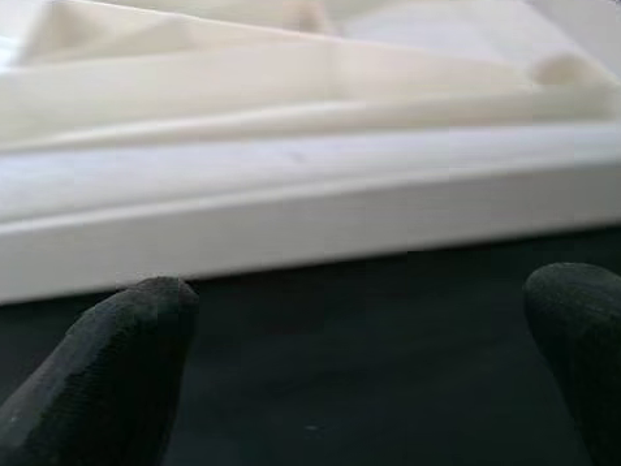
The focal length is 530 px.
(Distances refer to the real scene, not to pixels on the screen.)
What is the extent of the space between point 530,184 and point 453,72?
8.7cm

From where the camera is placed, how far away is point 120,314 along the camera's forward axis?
0.258 feet

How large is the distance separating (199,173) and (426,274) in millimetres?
92

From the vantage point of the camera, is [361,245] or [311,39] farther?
[311,39]

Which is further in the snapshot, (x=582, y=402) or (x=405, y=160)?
(x=405, y=160)

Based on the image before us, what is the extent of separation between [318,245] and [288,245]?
0.01m

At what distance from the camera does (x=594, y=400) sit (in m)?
0.08

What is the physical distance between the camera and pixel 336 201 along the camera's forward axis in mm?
180

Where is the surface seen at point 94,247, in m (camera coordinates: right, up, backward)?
(-0.070, -0.005, -0.177)

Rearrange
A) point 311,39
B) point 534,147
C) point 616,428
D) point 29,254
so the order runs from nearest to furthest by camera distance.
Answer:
1. point 616,428
2. point 29,254
3. point 534,147
4. point 311,39

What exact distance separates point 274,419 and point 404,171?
9.6 cm

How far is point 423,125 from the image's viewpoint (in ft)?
0.73

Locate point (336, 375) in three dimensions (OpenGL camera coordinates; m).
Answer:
(0.009, -0.047, -0.178)

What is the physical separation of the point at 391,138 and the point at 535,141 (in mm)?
57

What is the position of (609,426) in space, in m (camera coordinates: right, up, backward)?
(0.043, -0.028, -0.076)

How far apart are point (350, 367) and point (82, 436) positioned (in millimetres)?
125

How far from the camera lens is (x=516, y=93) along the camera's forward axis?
22.2cm

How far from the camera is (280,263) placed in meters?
0.19

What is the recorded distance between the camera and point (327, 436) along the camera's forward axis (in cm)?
16.4

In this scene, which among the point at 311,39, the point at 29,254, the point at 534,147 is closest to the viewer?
the point at 29,254

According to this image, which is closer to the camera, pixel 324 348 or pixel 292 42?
pixel 324 348

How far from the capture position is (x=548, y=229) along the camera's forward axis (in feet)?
0.65

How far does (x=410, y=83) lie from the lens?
0.852 feet
